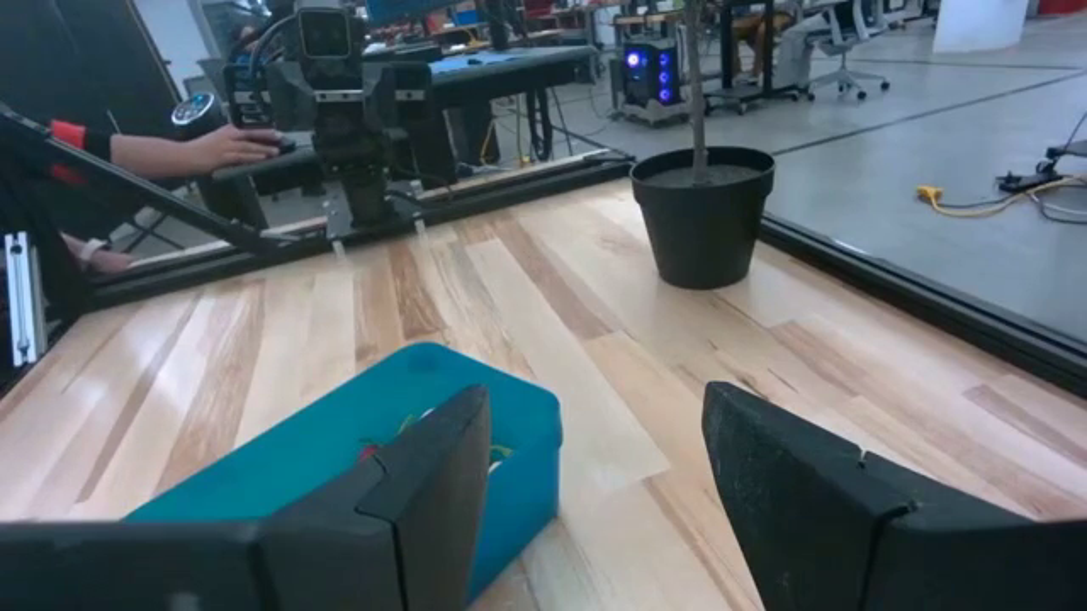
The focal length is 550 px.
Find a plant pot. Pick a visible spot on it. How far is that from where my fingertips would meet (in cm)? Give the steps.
Where the fingertips would meet: pixel (599, 401), depth: about 10.9 cm
Plant pot: pixel (704, 218), depth: about 45.5 cm
Forward = object depth - fingertip depth = 45.5 - 10.9 = 34.6 cm
Right of the fingertips: about 12.0 cm
Down from the fingertips: about -9.3 cm
Distance = sqrt(forward^2 + right^2 + down^2) = sqrt(34.6^2 + 12.0^2 + (-9.3)^2) = 37.8 cm
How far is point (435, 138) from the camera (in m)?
1.109
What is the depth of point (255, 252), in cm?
69.5
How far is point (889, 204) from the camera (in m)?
2.615
